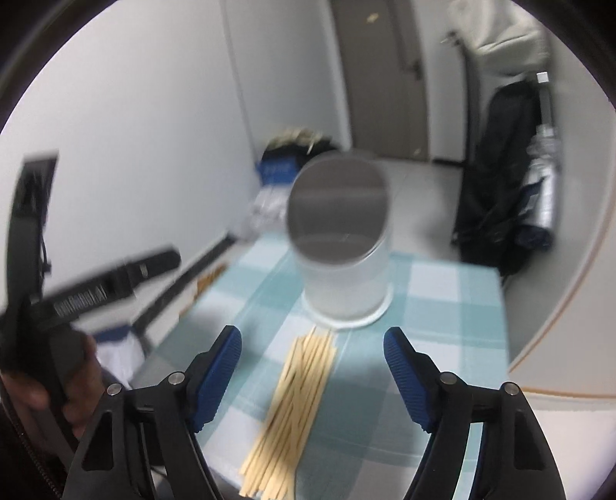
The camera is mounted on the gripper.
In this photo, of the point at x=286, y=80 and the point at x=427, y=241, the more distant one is the point at x=286, y=80.
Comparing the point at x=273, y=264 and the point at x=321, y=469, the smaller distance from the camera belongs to the point at x=321, y=469.
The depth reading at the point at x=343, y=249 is 230 millimetres.
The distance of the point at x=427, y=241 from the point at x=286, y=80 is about 1489 millimetres.
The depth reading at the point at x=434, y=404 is 62 millimetres.
